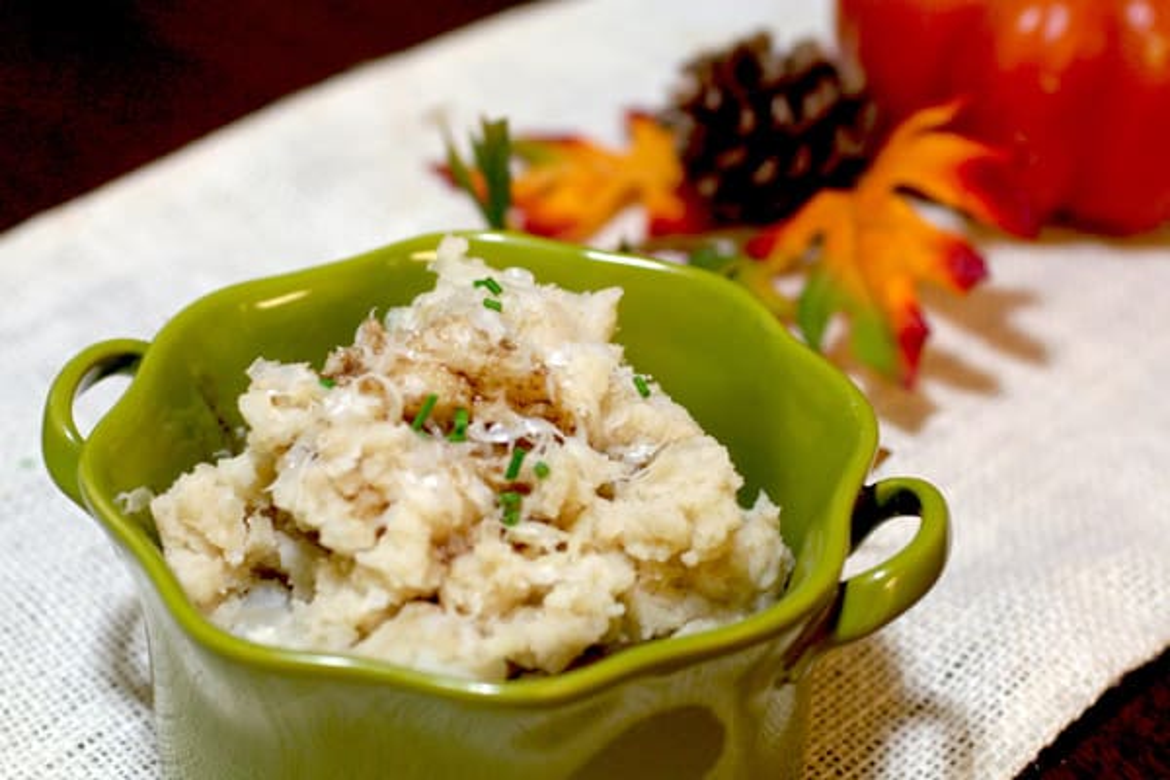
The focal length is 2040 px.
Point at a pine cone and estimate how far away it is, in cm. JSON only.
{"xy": [769, 129], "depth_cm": 44.9}
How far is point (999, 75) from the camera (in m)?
0.452
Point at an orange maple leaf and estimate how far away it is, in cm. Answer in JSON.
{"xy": [894, 238], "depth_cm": 43.1}
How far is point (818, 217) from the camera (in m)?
0.441
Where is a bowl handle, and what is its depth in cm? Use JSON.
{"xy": [63, 406], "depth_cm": 32.6}
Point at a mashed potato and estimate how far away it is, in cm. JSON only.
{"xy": [472, 496], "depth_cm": 30.8}
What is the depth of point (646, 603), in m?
0.310
